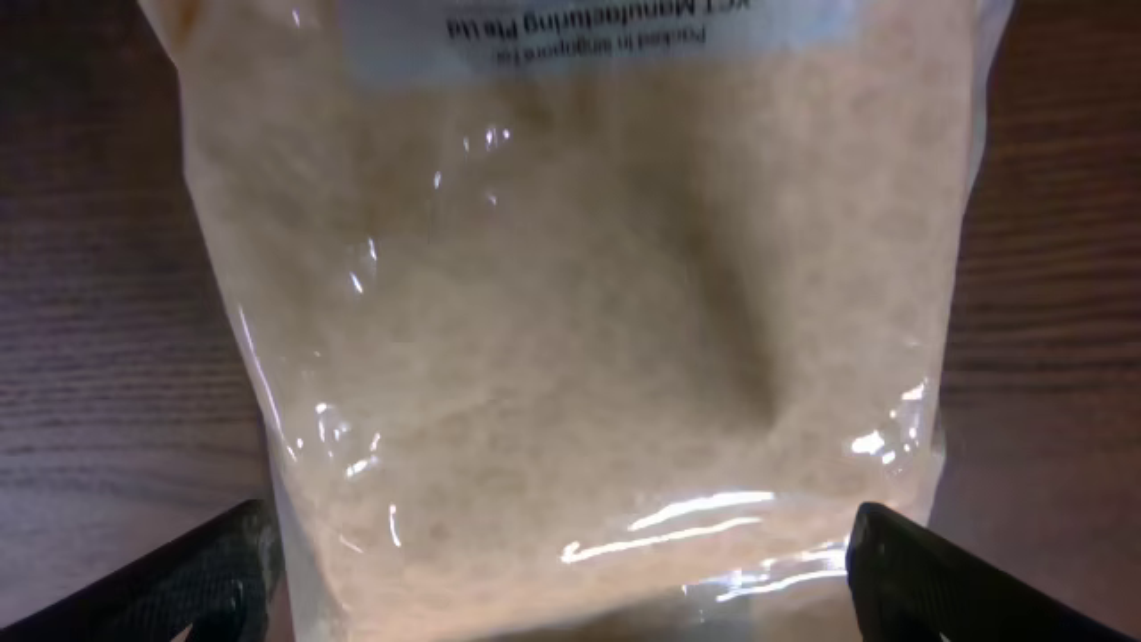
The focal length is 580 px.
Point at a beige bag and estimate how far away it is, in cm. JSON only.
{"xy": [583, 261], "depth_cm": 10.0}
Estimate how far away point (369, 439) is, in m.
0.103
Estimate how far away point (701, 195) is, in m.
0.098
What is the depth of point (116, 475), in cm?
12.8
